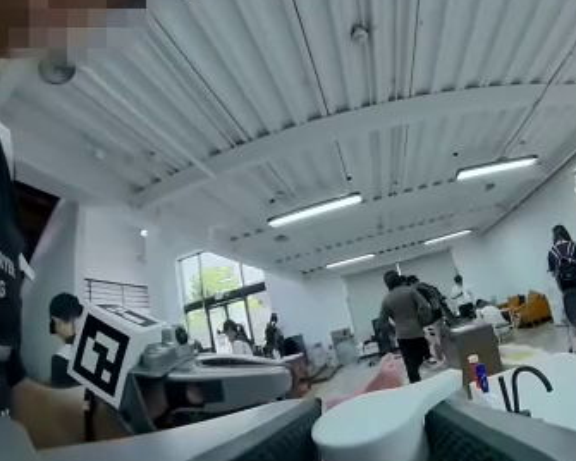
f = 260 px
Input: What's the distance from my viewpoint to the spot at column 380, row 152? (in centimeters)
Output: 272.3 cm
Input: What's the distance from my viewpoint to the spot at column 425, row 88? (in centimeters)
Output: 187.8 cm
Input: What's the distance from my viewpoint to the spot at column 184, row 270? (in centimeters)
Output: 802.1 cm
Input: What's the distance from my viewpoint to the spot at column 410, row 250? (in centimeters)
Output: 522.6 cm
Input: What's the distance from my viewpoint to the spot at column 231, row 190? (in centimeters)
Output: 310.0 cm
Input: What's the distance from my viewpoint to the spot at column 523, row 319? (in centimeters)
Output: 346.8 cm
